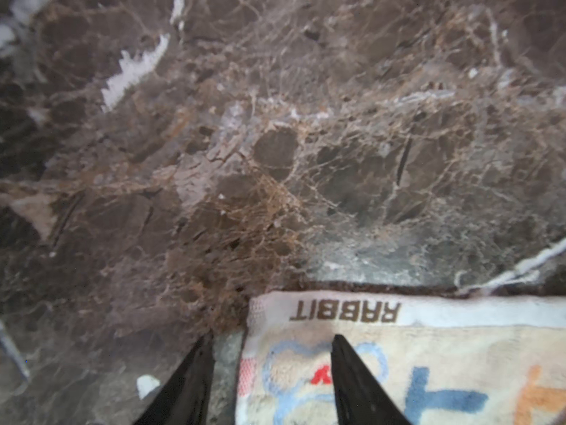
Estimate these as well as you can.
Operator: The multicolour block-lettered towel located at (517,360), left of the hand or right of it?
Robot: I'd say right.
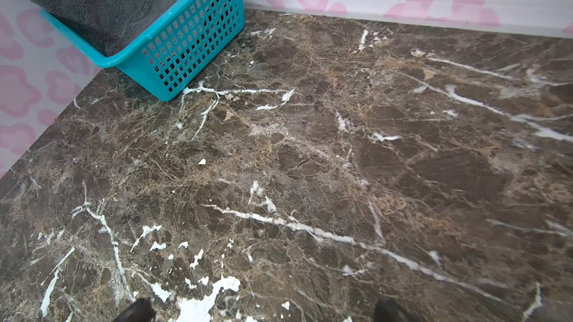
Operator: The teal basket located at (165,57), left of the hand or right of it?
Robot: I'd say left.
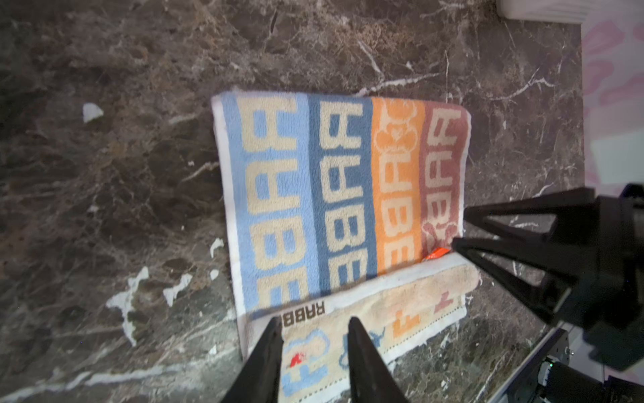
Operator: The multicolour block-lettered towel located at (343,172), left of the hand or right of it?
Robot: I'd say right.
